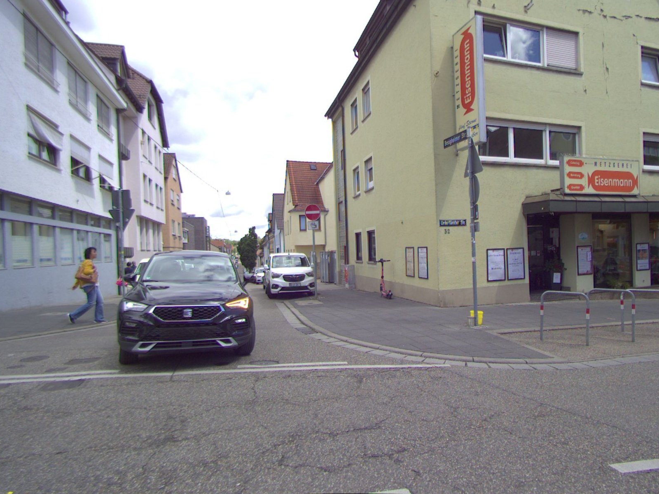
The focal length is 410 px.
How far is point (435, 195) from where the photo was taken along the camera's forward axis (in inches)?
419

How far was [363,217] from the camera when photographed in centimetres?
1679

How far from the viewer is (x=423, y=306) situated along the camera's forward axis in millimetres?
9931

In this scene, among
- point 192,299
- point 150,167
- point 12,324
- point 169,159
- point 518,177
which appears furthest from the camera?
point 169,159

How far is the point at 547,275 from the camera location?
12698mm

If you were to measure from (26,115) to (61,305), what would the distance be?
6.11m

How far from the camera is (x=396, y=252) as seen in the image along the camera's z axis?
531 inches

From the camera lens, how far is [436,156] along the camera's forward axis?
35.0 ft

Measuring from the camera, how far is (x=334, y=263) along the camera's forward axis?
73.5ft

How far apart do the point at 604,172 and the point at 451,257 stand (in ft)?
17.2

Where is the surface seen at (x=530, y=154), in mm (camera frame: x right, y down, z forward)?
(6066, -2658, 11844)

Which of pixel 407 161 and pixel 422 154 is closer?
pixel 422 154

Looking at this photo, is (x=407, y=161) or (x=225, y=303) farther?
(x=407, y=161)

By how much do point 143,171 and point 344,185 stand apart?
53.1ft

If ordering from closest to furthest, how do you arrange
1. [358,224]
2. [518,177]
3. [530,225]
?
[518,177] < [530,225] < [358,224]

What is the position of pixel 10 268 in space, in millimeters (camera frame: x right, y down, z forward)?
(-9081, 591, 12209)

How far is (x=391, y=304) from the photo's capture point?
10644 millimetres

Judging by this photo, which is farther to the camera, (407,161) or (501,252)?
(407,161)

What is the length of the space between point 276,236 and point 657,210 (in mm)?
46644

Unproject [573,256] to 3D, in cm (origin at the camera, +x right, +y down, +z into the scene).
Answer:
(763, 29, 1218)

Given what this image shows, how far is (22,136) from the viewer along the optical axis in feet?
41.6

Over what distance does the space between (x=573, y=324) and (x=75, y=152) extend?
1827 centimetres

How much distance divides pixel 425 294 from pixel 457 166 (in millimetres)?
3497
